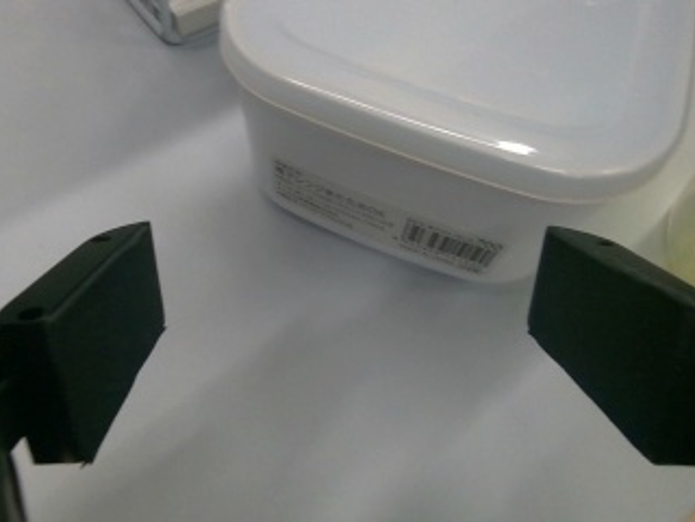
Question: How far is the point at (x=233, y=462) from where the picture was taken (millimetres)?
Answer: around 123 millimetres

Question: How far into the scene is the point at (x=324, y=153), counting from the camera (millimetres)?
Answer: around 132 millimetres

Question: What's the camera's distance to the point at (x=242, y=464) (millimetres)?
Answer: around 122 millimetres

